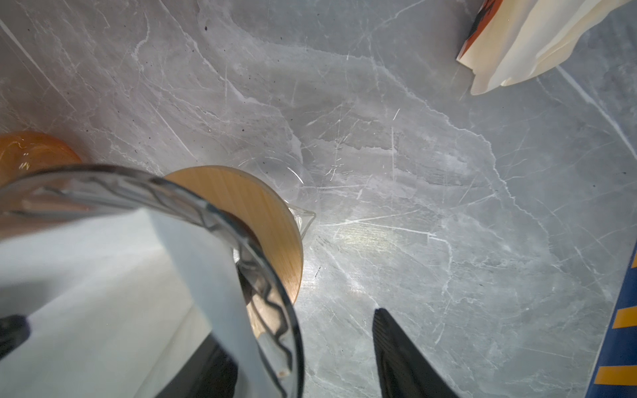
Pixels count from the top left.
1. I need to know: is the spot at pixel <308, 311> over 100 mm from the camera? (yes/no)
Yes.
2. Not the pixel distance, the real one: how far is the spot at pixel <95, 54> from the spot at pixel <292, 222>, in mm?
I get 270 mm.
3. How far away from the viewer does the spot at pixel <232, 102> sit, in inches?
Around 8.9 in.
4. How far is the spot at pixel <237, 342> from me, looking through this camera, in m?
Roughly 0.071 m from the viewpoint.
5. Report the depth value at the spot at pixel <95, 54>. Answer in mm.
222 mm or so.
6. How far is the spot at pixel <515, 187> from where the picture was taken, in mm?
Roughly 234 mm from the viewpoint.
